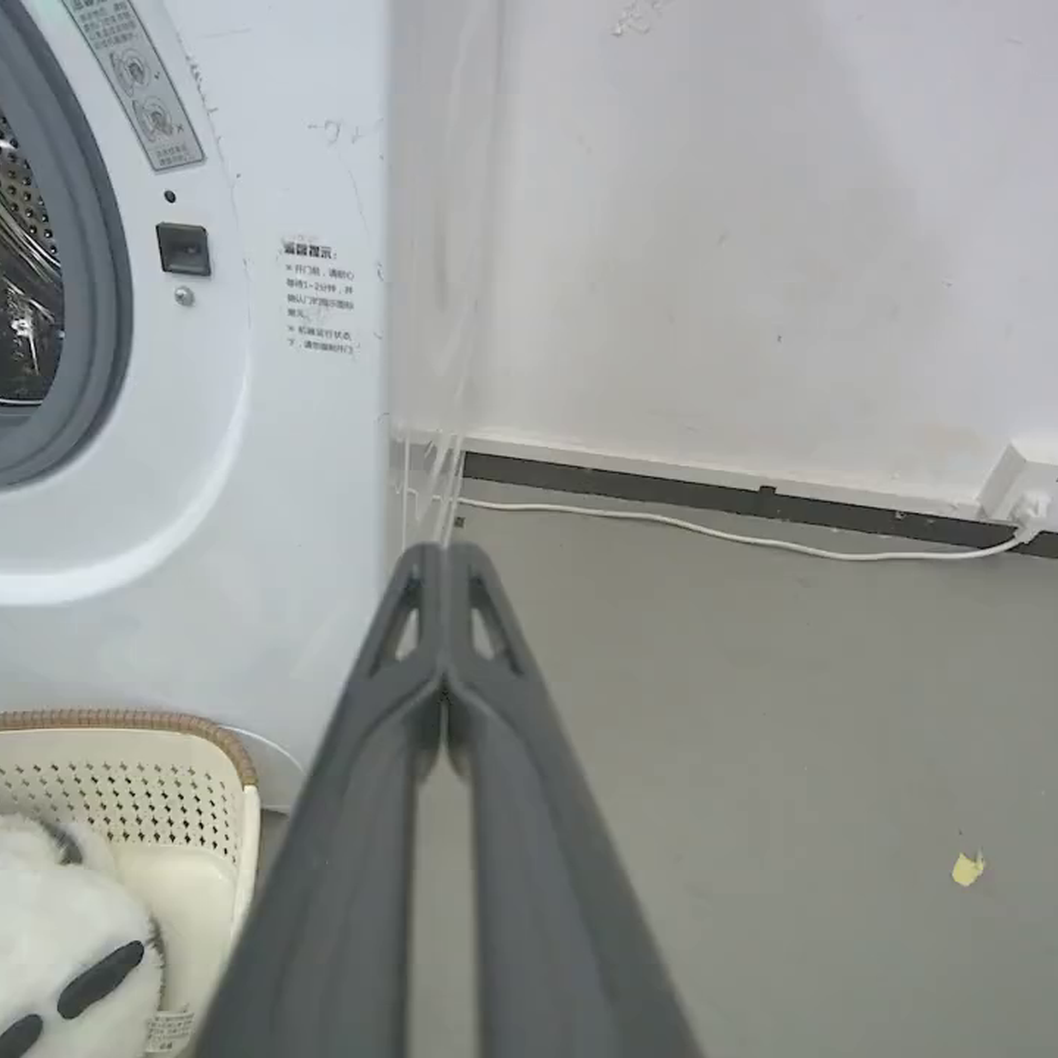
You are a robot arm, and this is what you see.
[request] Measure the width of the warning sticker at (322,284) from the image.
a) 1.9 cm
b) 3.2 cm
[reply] b) 3.2 cm
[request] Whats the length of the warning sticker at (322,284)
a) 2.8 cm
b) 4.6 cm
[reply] b) 4.6 cm
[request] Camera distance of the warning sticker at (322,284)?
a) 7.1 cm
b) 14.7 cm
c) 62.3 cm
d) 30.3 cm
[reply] d) 30.3 cm
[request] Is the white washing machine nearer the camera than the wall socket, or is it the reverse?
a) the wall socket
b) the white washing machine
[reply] b) the white washing machine
